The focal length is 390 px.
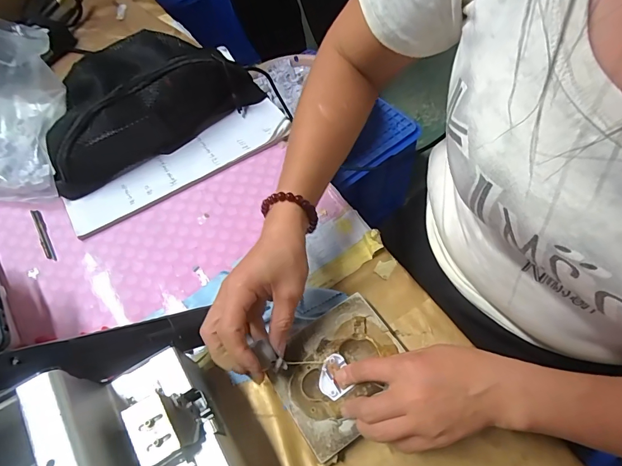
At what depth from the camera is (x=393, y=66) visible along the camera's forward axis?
1.226 ft

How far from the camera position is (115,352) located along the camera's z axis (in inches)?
12.03

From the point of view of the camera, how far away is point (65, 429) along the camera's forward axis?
221 mm

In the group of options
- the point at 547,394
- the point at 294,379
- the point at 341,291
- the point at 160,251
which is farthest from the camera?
the point at 160,251

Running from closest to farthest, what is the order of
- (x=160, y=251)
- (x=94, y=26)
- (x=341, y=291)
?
1. (x=341, y=291)
2. (x=160, y=251)
3. (x=94, y=26)

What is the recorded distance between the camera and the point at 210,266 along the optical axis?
1.425 ft

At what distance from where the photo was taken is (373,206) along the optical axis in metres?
1.23

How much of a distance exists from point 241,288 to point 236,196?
0.21 m

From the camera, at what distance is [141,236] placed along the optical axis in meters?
0.47

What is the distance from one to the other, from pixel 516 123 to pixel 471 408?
7.57 inches

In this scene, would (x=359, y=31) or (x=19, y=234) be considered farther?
(x=19, y=234)

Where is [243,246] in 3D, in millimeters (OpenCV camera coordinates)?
(-77, 16, 444)

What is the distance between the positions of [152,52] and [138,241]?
0.25m

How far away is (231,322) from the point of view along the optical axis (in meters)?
0.28

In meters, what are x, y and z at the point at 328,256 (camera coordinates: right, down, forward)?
(0.019, 0.027, 0.430)

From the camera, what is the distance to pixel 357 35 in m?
0.35

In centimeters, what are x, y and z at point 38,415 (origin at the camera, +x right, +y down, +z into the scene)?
(-16.0, 10.7, 22.5)

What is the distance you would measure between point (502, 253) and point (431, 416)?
13.2 cm

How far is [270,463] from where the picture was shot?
0.33 meters

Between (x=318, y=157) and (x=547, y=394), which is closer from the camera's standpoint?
(x=547, y=394)

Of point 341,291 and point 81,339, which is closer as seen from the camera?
point 81,339

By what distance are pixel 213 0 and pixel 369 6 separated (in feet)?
5.85

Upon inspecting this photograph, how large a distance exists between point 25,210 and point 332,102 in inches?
16.53
